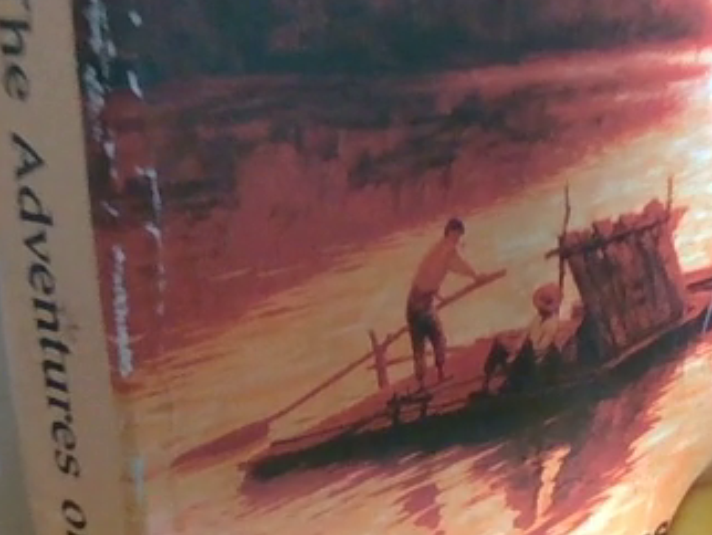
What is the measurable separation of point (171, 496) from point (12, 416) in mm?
27

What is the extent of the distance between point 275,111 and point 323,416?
1.16 inches

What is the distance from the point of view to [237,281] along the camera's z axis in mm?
72

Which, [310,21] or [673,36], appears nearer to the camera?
[310,21]

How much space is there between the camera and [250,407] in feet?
0.254

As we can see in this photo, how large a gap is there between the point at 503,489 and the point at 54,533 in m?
0.051

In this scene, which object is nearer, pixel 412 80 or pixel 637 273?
pixel 412 80

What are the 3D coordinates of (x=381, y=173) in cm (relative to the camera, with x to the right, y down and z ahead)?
(0.2, -0.8, 7.8)

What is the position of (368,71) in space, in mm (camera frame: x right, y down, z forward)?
(1, -16, 74)

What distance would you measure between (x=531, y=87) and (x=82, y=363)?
4.9 centimetres

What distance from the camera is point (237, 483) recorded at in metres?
0.079

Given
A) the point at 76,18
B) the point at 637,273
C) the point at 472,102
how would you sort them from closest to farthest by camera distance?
the point at 76,18
the point at 472,102
the point at 637,273

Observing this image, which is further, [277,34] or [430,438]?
[430,438]

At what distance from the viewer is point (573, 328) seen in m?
0.102

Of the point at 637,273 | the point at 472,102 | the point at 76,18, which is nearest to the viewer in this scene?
the point at 76,18

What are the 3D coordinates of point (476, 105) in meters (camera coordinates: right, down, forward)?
(0.011, -0.015, 0.082)

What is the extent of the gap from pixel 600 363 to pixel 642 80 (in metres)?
0.035

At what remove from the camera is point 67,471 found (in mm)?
77

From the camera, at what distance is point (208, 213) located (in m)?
0.069

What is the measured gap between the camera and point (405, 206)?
8.1 cm

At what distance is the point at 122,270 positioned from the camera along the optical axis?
0.068 metres

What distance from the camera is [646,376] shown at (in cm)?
11.7

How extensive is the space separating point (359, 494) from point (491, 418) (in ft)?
0.062
